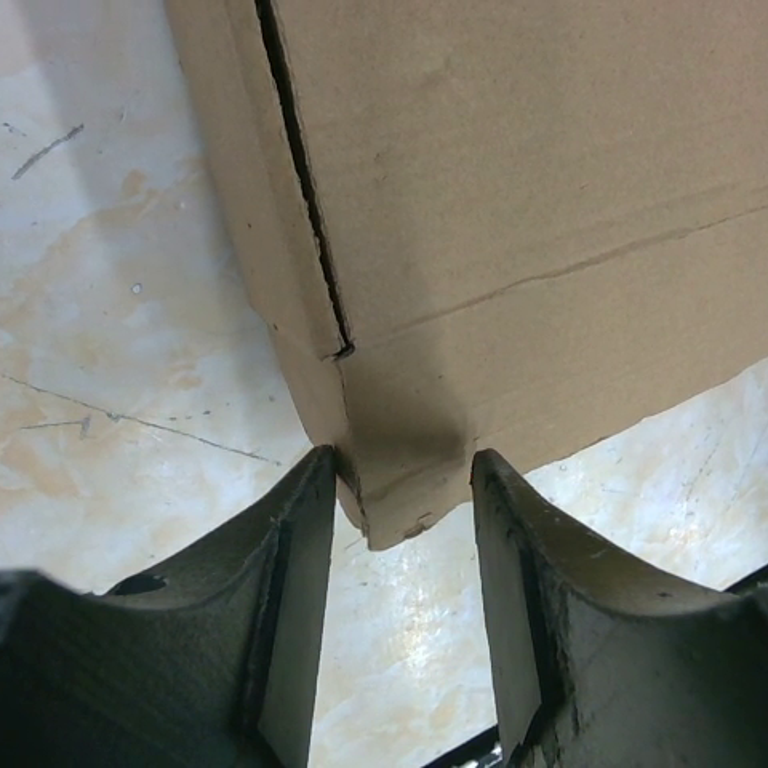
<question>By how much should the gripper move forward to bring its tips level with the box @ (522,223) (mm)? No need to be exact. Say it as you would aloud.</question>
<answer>twenty-eight millimetres</answer>
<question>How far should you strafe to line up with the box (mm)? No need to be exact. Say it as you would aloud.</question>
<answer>twenty-two millimetres right</answer>
